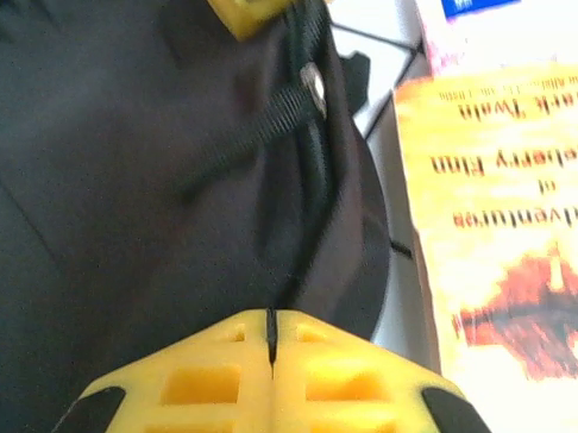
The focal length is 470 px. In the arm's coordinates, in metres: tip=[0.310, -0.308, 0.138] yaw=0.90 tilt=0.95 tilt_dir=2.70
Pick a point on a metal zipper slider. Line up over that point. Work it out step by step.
Metal zipper slider: at (311, 77)
Spot straight below the gripper: (348, 364)
Gap right in the picture: about 0.009 m (measured in the arm's xy plane; from this camera angle, the point appears left of the landing spot)
Gap up in the picture: about 0.069 m
Picture right, in the arm's axes = (cos(yaw), sin(yaw)) = (cos(0.90), sin(0.90)) = (0.622, 0.783)
Picture up, in the arm's axes = (-sin(yaw), cos(yaw)) = (-0.783, 0.622)
Move = gap right * picture right + gap up * picture up = 0.009 * (0.622, 0.783) + 0.069 * (-0.783, 0.622) = (-0.048, 0.050) m
Target = tip + move = (0.310, -0.308) + (-0.048, 0.050) = (0.262, -0.258) m
Length of the move = sqrt((-0.048)^2 + 0.050^2) = 0.069 m
Lined up already (within 0.02 m)? 0.069 >= 0.02, so no
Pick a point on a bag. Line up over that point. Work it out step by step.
Bag: at (68, 102)
Spot straight below the gripper: (348, 364)
Gap right in the picture: about -0.118 m
Gap up in the picture: about 0.113 m
Picture right, in the arm's axes = (cos(yaw), sin(yaw)) = (cos(0.90), sin(0.90)) = (0.622, 0.783)
Picture up, in the arm's axes = (-sin(yaw), cos(yaw)) = (-0.783, 0.622)
Move = gap right * picture right + gap up * picture up = -0.118 * (0.622, 0.783) + 0.113 * (-0.783, 0.622) = (-0.162, -0.022) m
Target = tip + move = (0.310, -0.308) + (-0.162, -0.022) = (0.148, -0.330) m
Length of the move = sqrt((-0.162)^2 + (-0.022)^2) = 0.163 m
Lined up already (within 0.02 m)? 0.163 >= 0.02, so no
